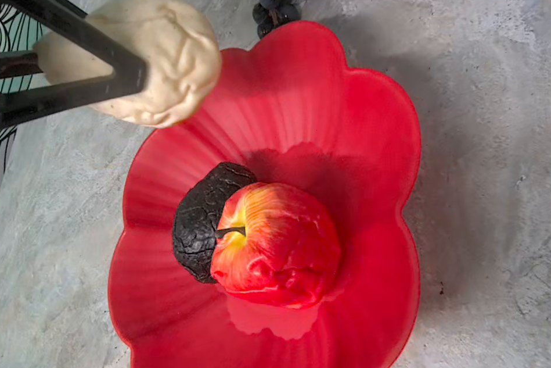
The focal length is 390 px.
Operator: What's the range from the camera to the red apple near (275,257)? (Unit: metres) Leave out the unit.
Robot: 0.206
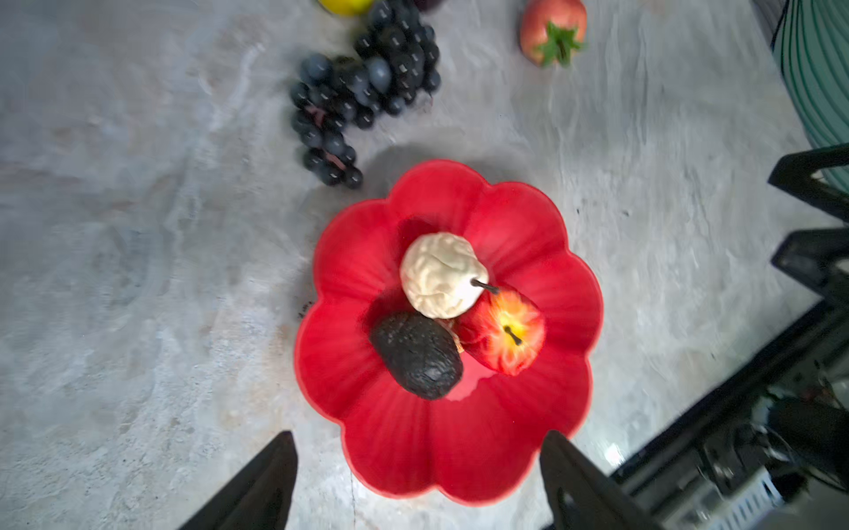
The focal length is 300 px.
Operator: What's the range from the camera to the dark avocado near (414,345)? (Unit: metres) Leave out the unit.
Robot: 0.230
